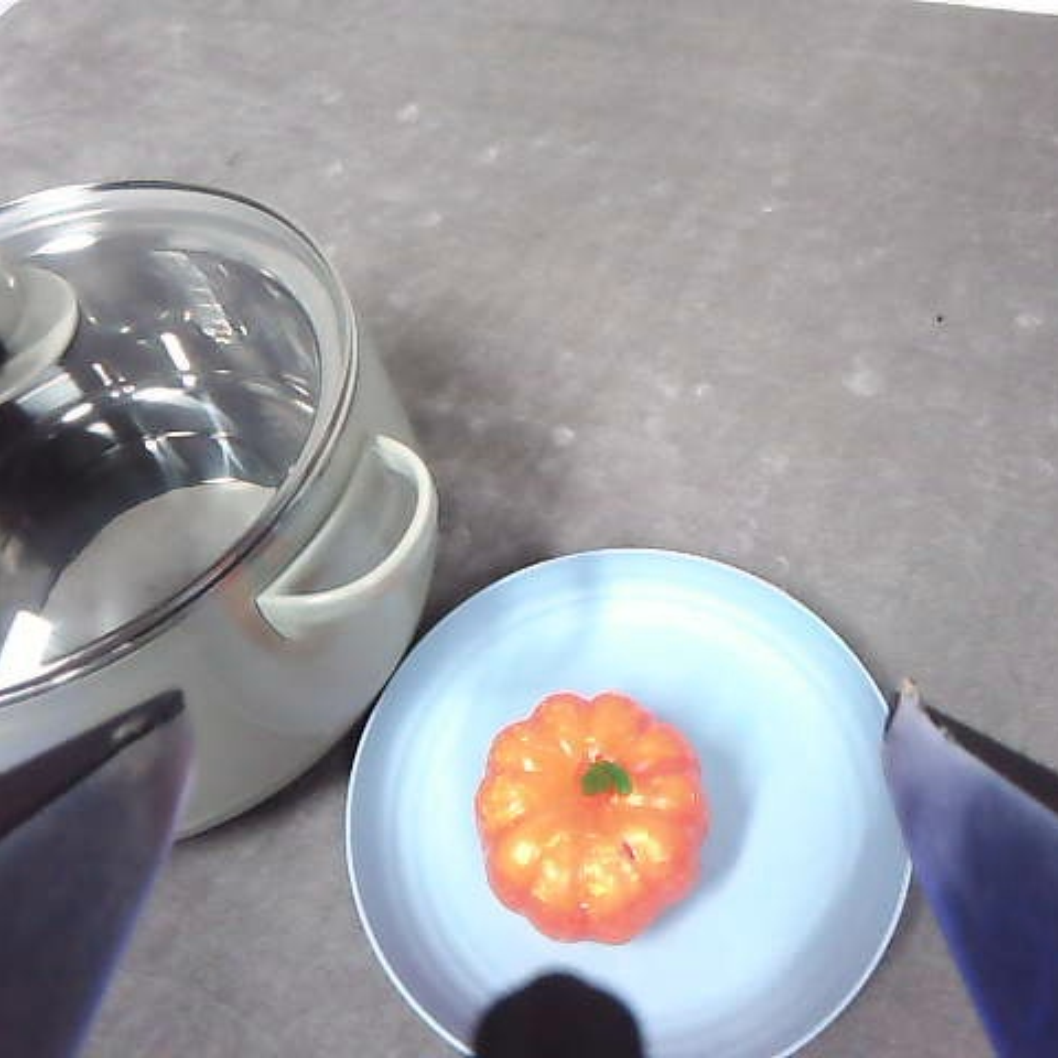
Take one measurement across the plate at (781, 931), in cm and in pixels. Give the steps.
True span: about 16.5 cm
Opposite edges: (628, 552), (628, 1001)
Apparent span = 1001 - 552 = 449 px
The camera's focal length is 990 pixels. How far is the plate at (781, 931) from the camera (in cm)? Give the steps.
Depth = focal length * true span / apparent span = 990 * 16.5 / 449 = 36.4 cm
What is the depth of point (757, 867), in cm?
35.1
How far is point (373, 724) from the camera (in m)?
0.377
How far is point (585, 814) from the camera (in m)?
0.315
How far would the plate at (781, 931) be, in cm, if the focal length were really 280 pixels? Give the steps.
Depth = focal length * true span / apparent span = 280 * 16.5 / 449 = 10.3 cm
